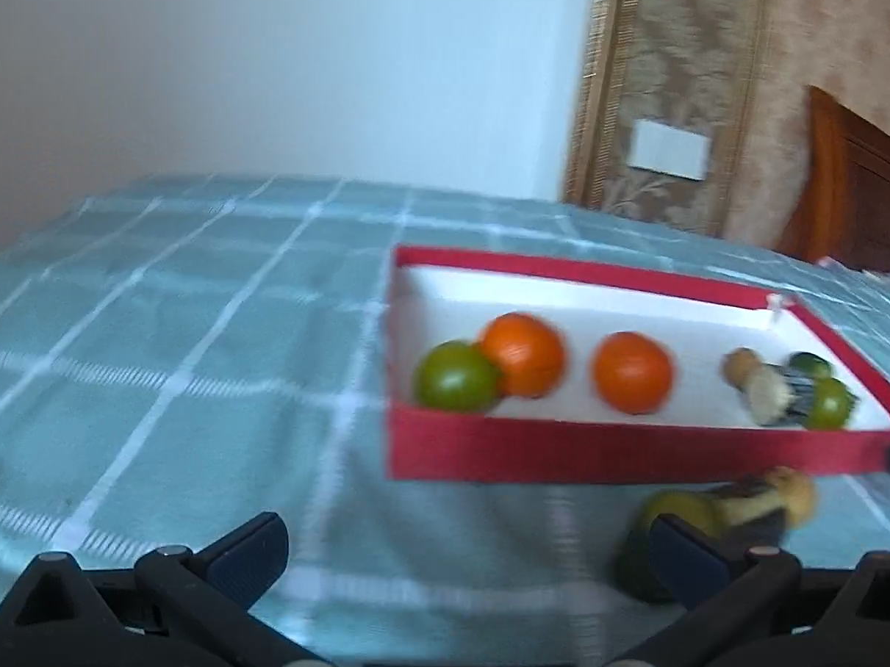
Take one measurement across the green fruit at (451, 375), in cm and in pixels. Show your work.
Physical size ≈ 3.7 cm
Opposite edges: (414, 374), (500, 378)
Apparent size = √((500 - 414)² + (378 - 374)²) = 86 px
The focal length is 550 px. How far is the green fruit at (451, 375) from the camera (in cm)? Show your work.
Distance = focal length · physical size / apparent size = 550 · 3.7 / 86 = 23.7 cm
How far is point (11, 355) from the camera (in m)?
0.230
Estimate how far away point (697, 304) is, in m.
0.385
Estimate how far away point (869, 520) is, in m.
0.216
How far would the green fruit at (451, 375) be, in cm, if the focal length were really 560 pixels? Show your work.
Distance = focal length · physical size / apparent size = 560 · 3.7 / 86 = 24.1 cm
